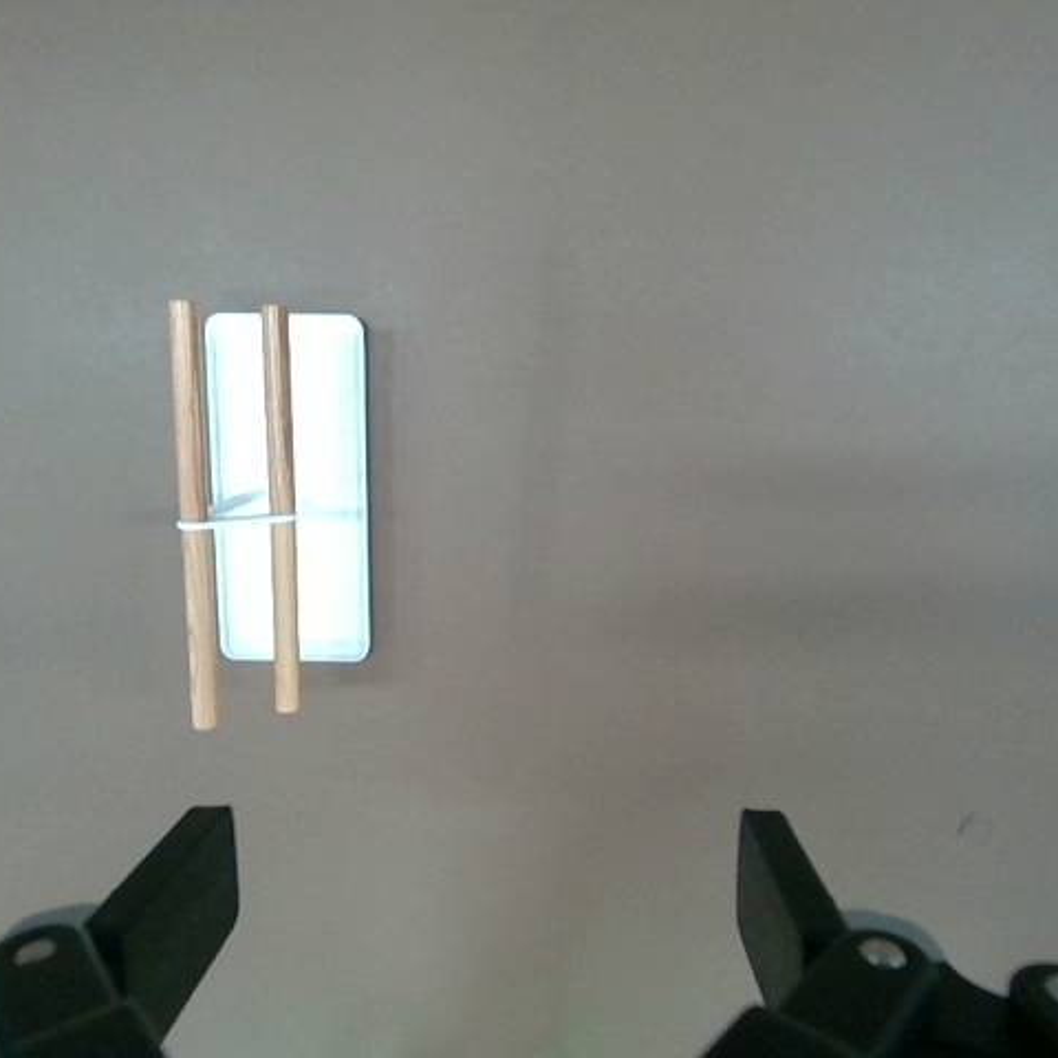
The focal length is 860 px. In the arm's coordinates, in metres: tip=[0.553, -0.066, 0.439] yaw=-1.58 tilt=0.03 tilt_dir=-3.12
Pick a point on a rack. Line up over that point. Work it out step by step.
Rack: pixel (283, 488)
Where the gripper would land: (525, 549)
Offset right in the image ≈ -0.138 m
Offset up in the image ≈ 0.054 m
Image right, in the arm's axes = (cos(yaw), sin(yaw)) = (cos(-1.58), sin(-1.58)) = (-0.009, -1.000)
Image up, in the arm's axes = (-sin(yaw), cos(yaw)) = (1.000, -0.009)
Move = offset right * image right + offset up * image up = -0.138 * (-0.009, -1.000) + 0.054 * (1.000, -0.009) = (0.055, 0.138) m
New position = tip + move = (0.553, -0.066) + (0.055, 0.138) = (0.608, 0.072) m
Length of the move = sqrt(0.055^2 + 0.138^2) = 0.149 m
Lined up before the move (within 0.02 m)? 0.149 >= 0.02, so no
